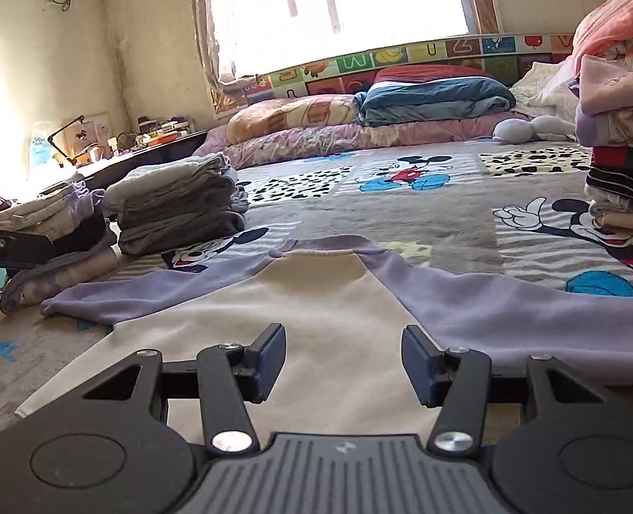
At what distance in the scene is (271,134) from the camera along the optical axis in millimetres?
1477

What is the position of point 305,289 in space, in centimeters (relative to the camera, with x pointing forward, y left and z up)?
(38.9, 1.1, -3.3)

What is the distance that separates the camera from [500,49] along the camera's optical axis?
136.5cm

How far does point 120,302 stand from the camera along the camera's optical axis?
16.32 inches

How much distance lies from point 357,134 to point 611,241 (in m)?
1.07

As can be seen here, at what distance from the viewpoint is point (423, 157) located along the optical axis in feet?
3.13

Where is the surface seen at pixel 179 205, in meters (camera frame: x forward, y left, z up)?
(0.649, 0.248, 0.092)

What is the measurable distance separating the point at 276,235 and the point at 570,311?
433mm

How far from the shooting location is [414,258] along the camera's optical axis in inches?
16.46

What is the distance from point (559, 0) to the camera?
117.6 cm

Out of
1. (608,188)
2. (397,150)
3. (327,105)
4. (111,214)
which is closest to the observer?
(608,188)

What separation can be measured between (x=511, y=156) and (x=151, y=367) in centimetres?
91.0

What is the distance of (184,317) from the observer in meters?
0.37

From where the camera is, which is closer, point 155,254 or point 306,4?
point 155,254

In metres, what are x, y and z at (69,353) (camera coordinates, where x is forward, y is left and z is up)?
(0.362, 0.288, -0.113)

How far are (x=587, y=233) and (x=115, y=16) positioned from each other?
278.5 cm

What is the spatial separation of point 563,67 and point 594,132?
3.645ft

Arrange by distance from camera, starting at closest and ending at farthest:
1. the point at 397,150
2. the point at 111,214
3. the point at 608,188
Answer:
the point at 608,188
the point at 111,214
the point at 397,150

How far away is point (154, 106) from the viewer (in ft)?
6.89

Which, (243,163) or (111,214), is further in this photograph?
(243,163)

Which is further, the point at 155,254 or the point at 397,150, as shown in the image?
the point at 397,150

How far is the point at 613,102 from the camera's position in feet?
0.92

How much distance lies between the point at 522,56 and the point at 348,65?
2.700 feet
